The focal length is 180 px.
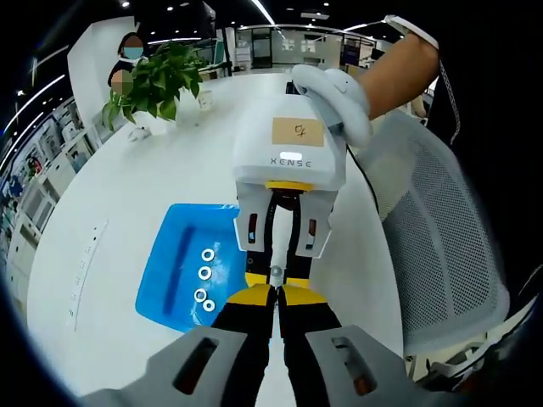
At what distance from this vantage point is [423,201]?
236mm

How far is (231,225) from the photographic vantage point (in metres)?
0.255

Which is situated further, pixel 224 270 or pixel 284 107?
pixel 224 270

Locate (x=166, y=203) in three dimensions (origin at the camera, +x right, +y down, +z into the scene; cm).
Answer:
(-21.6, -0.1, 30.9)

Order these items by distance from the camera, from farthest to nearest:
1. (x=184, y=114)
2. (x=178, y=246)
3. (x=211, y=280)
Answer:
(x=184, y=114) > (x=178, y=246) > (x=211, y=280)

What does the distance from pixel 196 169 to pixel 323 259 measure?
0.326 metres

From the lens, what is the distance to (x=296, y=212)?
6.20 inches

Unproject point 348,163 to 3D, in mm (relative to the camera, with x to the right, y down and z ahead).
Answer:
(166, -94, 381)

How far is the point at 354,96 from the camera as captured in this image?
7.4cm

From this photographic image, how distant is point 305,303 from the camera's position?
0.267 ft

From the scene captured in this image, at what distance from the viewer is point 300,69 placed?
0.265 feet

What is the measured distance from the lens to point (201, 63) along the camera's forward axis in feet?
1.417

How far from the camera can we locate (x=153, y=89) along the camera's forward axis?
1.174ft

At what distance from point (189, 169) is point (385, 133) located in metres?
0.454

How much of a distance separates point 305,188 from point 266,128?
37mm

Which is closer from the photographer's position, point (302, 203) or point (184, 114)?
point (302, 203)

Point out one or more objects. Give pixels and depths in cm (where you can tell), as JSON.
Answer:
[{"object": "mesh chair", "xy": [441, 220]}, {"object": "container", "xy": [173, 280], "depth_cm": 20.9}]

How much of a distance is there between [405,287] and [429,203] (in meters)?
0.146
